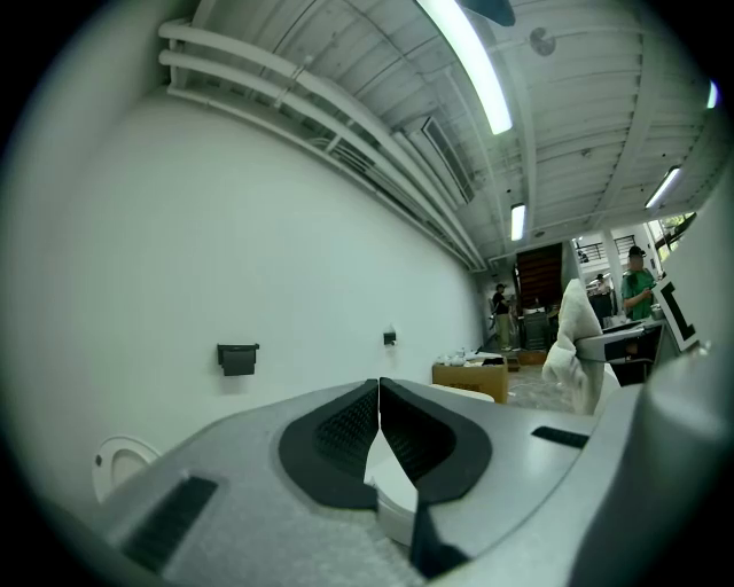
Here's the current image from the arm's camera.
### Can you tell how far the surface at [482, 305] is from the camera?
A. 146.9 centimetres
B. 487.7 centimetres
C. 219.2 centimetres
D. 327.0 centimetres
B.

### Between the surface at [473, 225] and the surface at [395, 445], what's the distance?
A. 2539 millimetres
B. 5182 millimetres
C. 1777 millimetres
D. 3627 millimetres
D.

